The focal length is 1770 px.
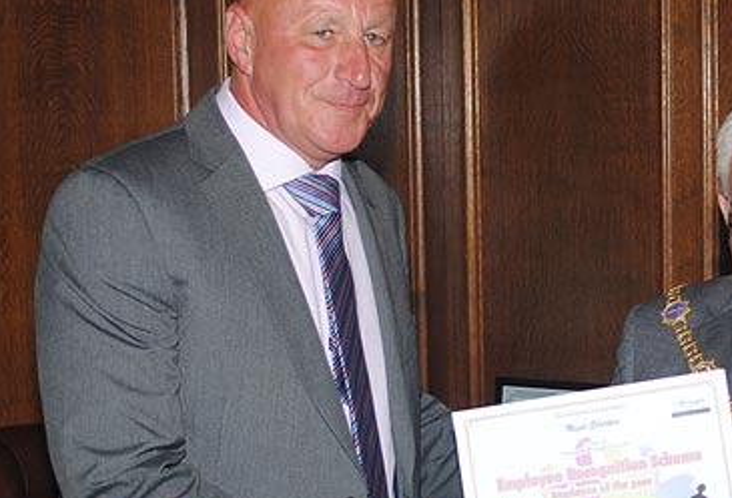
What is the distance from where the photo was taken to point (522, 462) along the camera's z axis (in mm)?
2377

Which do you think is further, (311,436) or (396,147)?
(396,147)

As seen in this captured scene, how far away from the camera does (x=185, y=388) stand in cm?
248

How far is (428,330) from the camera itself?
17.3 ft

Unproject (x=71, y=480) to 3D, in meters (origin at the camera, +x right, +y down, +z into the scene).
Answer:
(-0.40, 0.32, 2.45)

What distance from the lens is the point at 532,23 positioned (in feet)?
16.6

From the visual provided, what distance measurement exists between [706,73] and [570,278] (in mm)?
726

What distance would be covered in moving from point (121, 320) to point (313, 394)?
0.29 m

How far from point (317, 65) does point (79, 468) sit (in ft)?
2.23

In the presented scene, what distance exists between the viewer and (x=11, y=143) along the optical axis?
4.41 meters

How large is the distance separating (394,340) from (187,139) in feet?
1.43

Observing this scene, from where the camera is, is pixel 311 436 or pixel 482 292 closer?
pixel 311 436

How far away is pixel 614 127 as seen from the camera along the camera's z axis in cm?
491

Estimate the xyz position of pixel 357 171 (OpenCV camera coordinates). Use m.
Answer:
(-0.01, -0.13, 2.93)

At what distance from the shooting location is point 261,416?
8.17 ft

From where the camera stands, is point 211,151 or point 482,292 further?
point 482,292

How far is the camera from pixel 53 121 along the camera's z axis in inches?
176

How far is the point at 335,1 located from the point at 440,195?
262 centimetres

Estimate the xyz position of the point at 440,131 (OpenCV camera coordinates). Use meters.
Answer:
(0.22, -0.34, 5.22)

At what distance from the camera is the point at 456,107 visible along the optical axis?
17.1ft

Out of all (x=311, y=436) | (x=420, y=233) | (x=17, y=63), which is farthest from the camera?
(x=420, y=233)

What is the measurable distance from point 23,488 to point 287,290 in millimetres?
1813

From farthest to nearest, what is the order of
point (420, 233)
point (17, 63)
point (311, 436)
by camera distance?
point (420, 233)
point (17, 63)
point (311, 436)
